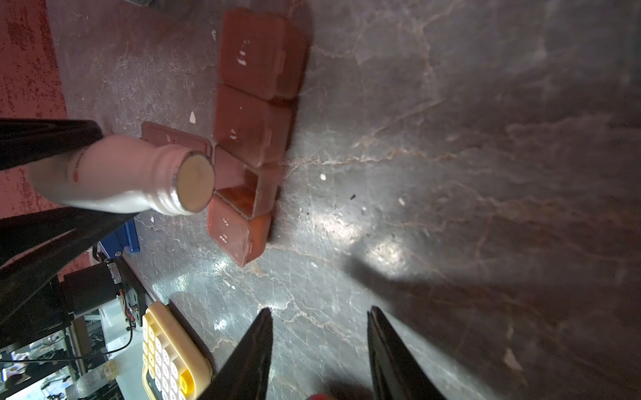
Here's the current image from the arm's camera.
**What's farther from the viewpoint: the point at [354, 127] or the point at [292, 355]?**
The point at [292, 355].

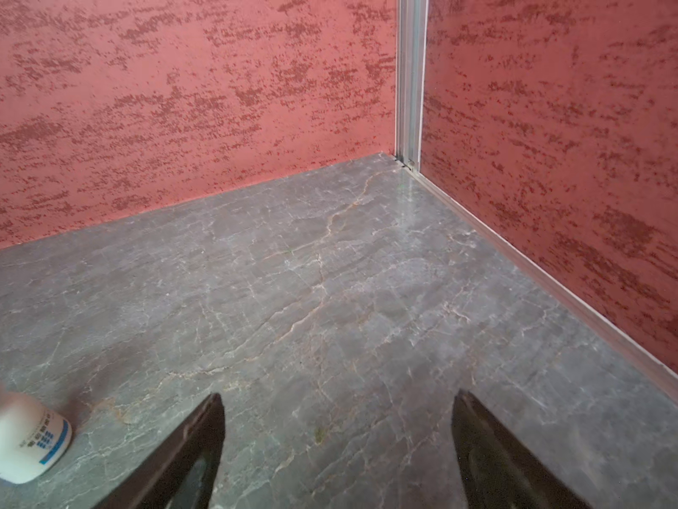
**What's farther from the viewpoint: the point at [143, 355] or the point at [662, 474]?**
The point at [143, 355].

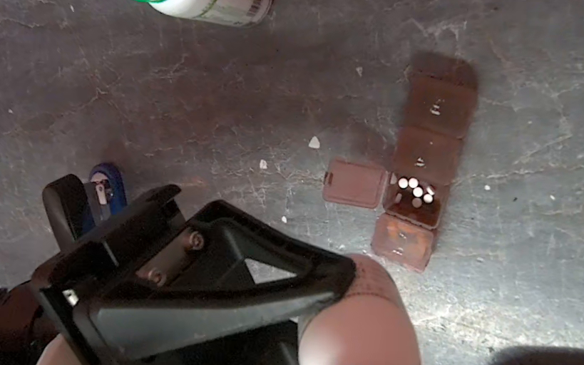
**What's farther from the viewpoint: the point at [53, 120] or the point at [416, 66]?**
The point at [53, 120].

